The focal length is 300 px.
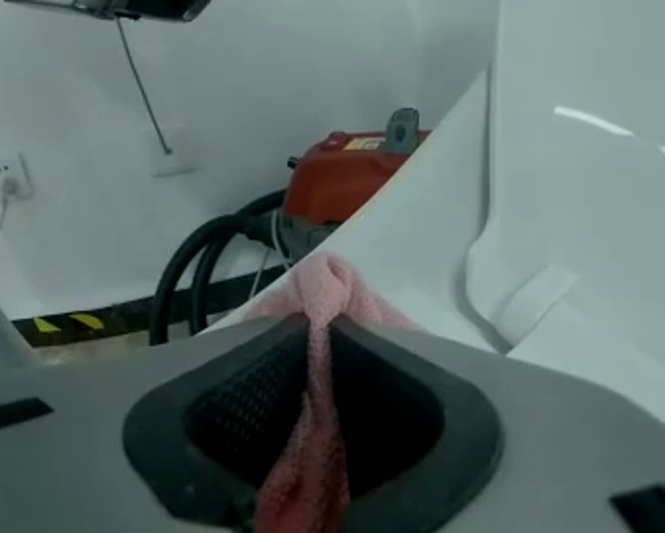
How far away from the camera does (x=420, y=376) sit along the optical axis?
0.078 m

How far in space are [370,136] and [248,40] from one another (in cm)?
29.4

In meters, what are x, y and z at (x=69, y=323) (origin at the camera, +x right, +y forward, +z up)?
(-0.576, 0.561, -0.168)

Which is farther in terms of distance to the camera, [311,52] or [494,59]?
[311,52]

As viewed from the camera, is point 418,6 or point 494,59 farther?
point 418,6

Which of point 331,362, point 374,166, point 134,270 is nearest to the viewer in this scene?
point 331,362

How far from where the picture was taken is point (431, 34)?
51.2 cm

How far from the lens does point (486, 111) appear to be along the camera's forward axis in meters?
0.128

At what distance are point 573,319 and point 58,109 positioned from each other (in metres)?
0.670

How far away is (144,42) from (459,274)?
22.03 inches

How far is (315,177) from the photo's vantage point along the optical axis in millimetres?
359

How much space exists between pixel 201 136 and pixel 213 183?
95 mm

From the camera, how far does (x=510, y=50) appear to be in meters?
0.108

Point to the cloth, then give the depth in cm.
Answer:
(315,427), 12.0 cm

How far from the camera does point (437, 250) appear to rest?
0.151 meters

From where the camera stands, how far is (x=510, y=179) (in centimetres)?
12.8

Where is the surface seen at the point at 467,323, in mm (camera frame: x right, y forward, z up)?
(58, 130, -27)

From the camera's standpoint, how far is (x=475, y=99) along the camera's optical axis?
130 mm
